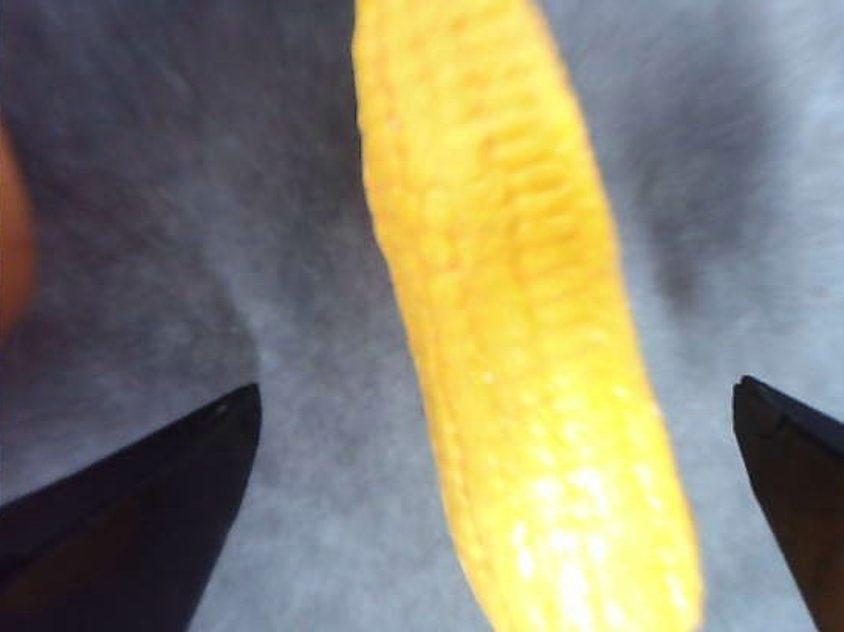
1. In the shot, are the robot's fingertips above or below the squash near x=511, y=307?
Below
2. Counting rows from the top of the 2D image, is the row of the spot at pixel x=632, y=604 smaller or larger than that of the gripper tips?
Larger
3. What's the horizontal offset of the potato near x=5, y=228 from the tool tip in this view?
Left by 7.0 centimetres
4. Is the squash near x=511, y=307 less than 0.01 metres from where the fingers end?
No
